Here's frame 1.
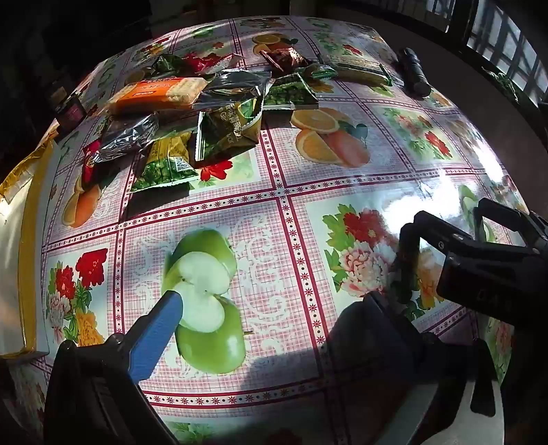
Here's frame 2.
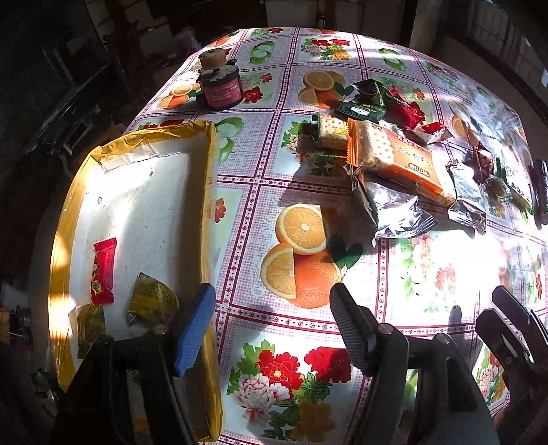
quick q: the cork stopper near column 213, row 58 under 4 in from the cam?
No
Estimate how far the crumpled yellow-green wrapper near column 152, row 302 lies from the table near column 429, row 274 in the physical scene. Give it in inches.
9 in
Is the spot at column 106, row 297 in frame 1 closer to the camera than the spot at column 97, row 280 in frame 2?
Yes
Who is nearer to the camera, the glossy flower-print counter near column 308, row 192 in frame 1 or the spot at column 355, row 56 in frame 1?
The glossy flower-print counter near column 308, row 192 in frame 1
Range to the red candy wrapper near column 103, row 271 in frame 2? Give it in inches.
6 in
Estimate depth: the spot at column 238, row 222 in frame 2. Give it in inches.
8 in
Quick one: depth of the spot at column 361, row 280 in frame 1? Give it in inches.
5 in
